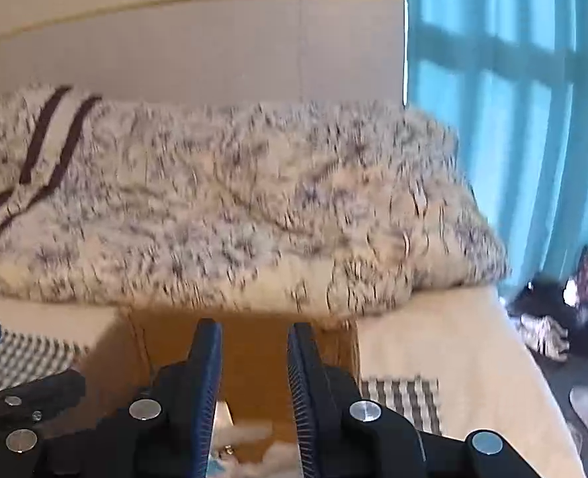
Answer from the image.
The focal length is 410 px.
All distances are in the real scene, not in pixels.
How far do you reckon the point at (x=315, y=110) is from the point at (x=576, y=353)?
Approx. 135.0 centimeters.

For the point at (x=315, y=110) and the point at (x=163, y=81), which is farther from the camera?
The point at (x=163, y=81).

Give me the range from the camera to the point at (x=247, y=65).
Approx. 121.4 centimeters.

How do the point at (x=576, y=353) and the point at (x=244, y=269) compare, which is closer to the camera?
The point at (x=244, y=269).

